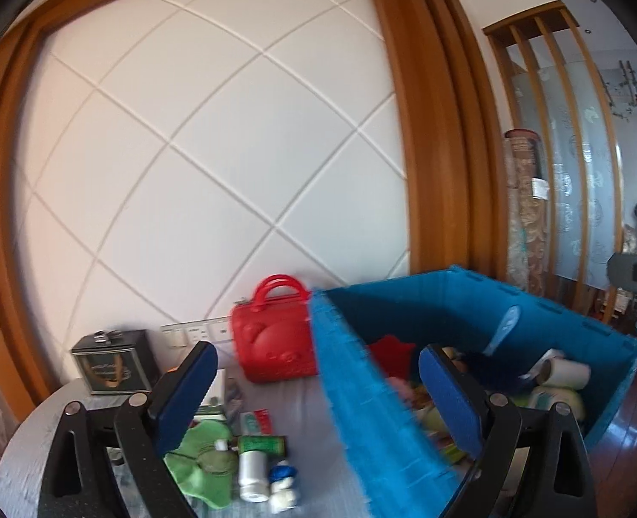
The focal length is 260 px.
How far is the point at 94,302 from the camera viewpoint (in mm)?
595

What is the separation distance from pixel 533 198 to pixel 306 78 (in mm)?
1033

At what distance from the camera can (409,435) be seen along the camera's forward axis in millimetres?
162

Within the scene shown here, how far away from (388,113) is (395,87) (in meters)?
0.105

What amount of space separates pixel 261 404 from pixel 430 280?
535 mm

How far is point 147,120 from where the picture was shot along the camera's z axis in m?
0.567

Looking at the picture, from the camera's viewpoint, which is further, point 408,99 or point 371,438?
point 408,99

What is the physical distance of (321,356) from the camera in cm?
47.6

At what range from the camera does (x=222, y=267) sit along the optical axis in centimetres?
71.3

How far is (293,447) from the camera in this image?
439 millimetres

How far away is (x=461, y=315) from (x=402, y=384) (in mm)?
263

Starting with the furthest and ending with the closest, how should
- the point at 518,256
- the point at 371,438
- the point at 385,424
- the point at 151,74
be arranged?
1. the point at 518,256
2. the point at 151,74
3. the point at 371,438
4. the point at 385,424

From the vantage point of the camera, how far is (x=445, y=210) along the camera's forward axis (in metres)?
0.765

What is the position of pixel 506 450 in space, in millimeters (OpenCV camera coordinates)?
(51, 50, 41)

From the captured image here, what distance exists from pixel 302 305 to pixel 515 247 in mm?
909

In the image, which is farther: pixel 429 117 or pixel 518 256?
pixel 518 256

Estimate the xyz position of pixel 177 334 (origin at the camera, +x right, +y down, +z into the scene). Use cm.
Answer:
(-43.0, 22.5, 69.1)

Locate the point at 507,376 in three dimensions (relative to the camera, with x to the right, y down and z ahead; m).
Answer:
(0.361, 0.217, 0.363)

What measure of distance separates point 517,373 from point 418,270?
46.3 cm

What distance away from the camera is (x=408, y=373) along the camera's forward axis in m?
0.485

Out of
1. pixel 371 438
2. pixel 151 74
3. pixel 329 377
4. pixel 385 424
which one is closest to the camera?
pixel 385 424

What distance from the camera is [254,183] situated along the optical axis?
702 millimetres

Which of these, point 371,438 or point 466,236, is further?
point 466,236
